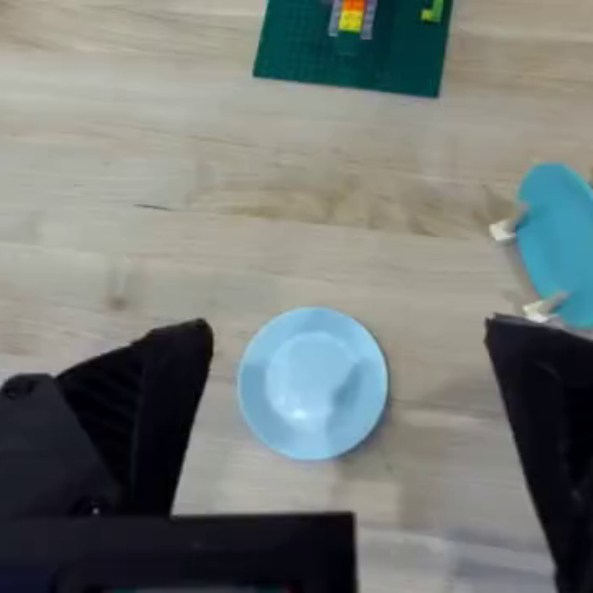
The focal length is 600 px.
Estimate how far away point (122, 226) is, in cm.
50.2
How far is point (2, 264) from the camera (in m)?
0.503
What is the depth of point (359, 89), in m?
0.509
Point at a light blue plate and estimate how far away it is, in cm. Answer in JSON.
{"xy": [313, 373], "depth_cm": 45.9}
